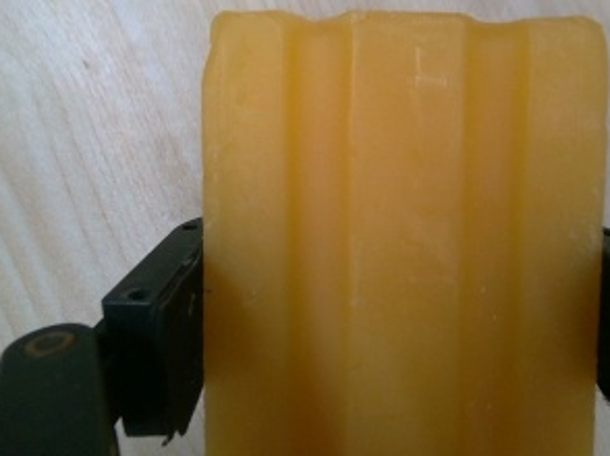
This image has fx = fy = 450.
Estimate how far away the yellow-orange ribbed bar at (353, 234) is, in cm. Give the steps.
Physical size ≈ 6.6 cm
Edges: (206, 234), (600, 234)
Size in the image = 600 − 206 = 394 px
Depth = focal length × physical size ÷ size in the image = 450 × 6.6 ÷ 394 = 7.5 cm
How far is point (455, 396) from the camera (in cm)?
7.5
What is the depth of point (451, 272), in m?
0.07
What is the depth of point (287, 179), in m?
0.07
